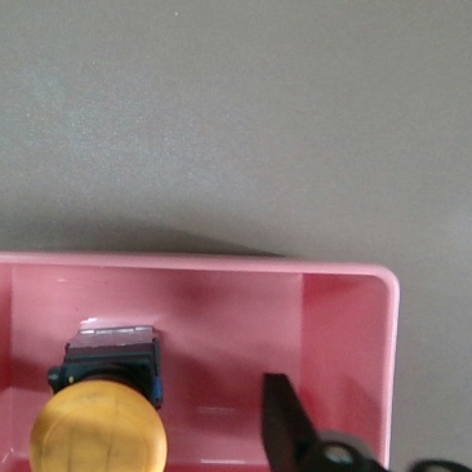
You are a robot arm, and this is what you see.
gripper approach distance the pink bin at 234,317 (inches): 2.2
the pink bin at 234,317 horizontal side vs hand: right
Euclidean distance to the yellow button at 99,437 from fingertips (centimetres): 2.7
